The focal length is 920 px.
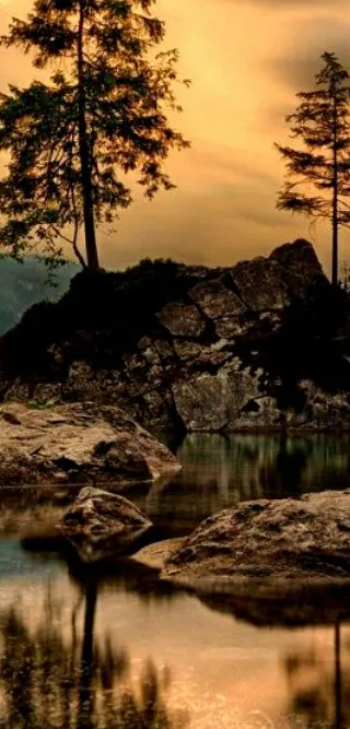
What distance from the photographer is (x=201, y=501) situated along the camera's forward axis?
13.9 metres

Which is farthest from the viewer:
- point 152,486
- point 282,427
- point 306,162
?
point 306,162

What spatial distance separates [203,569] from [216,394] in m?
28.2

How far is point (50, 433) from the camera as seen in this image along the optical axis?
1738 cm

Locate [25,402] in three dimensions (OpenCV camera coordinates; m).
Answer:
(-3.12, 0.80, 19.16)

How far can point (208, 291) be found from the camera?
40561 millimetres

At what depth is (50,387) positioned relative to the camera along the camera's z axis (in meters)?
37.1

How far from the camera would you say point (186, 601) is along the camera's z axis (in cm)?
757

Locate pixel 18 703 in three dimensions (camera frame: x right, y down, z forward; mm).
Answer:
(-860, 1857, 5095)

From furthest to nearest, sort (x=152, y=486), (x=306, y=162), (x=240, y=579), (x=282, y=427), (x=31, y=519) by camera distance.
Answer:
(x=306, y=162)
(x=282, y=427)
(x=152, y=486)
(x=31, y=519)
(x=240, y=579)

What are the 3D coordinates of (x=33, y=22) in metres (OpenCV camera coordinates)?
(-6.57, -15.87, 41.90)

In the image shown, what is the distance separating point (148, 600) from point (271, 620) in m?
1.14

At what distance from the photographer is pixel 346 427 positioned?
37090mm

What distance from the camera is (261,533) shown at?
9.07 m

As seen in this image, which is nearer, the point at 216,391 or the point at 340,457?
the point at 340,457

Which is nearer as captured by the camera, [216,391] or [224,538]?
[224,538]

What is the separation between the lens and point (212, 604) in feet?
24.6

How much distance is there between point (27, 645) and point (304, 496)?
176 inches

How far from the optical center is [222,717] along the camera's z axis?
4907 millimetres

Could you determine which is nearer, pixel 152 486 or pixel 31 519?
pixel 31 519

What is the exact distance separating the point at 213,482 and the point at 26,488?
3.33 m

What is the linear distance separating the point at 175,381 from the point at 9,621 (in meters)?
30.4

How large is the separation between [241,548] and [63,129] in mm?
35039
